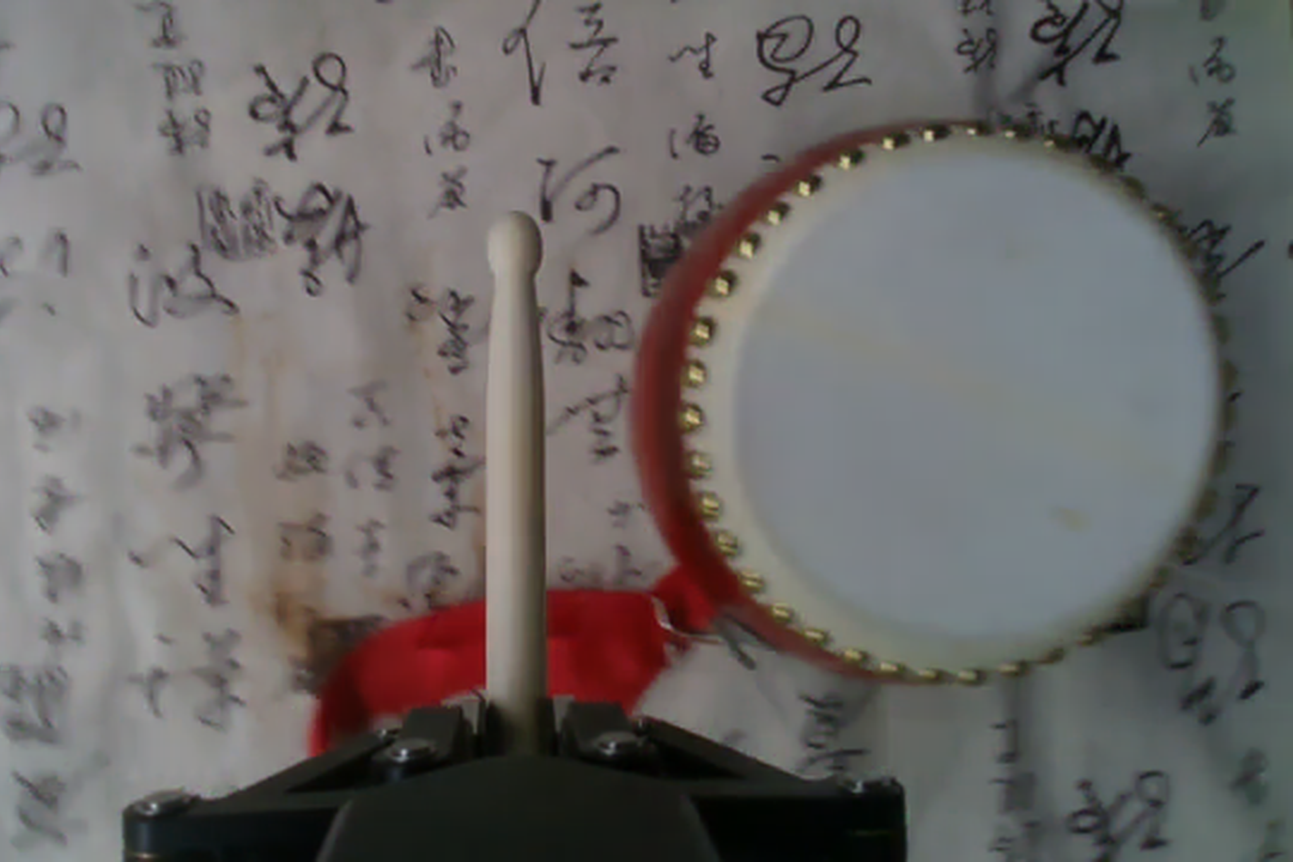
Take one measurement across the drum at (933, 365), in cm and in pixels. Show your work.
Actual size ~ 16.2 cm
Endpoints: (905, 678), (956, 124)
Apparent size = sqrt((956 - 905)**2 + (678 - 124)**2) = 556 px
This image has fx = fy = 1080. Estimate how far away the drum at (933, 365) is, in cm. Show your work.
Distance from the camera = focal length * actual size / apparent size = 1080 * 16.2 / 556 = 31.5 cm
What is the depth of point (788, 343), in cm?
30.9
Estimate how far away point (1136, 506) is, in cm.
31.2
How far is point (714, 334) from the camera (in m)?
0.31
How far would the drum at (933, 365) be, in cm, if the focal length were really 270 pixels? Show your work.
Distance from the camera = focal length * actual size / apparent size = 270 * 16.2 / 556 = 7.9 cm
